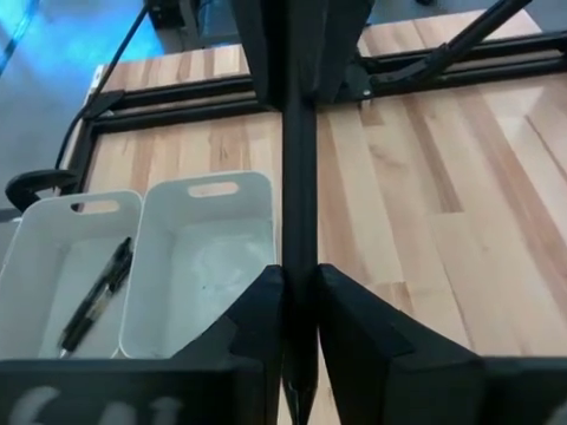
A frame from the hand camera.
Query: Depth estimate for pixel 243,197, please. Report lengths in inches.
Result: Roughly 17.3 inches.
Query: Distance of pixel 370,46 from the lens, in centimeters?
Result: Roughly 64.1 centimeters.
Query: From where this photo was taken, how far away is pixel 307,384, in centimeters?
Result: Roughly 9.6 centimeters.
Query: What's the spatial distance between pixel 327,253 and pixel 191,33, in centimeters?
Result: Roughly 174.0 centimeters.
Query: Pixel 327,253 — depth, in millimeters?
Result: Roughly 440 millimeters.
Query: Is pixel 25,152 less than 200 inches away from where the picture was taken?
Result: Yes.
